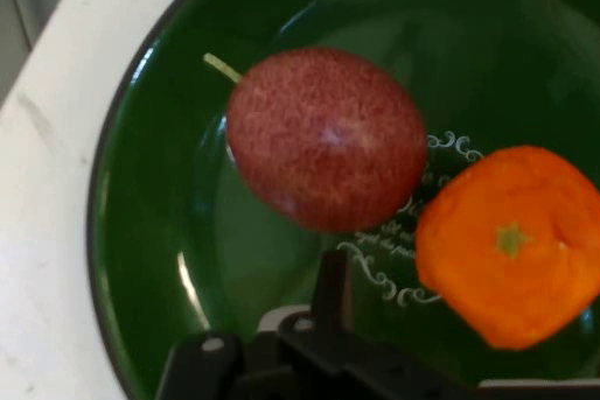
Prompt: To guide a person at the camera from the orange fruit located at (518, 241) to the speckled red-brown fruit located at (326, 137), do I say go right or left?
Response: Left.

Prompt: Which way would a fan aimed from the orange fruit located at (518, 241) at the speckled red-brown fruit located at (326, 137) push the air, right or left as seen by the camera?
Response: Left.

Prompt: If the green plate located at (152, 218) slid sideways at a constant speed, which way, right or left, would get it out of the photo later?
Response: Right.

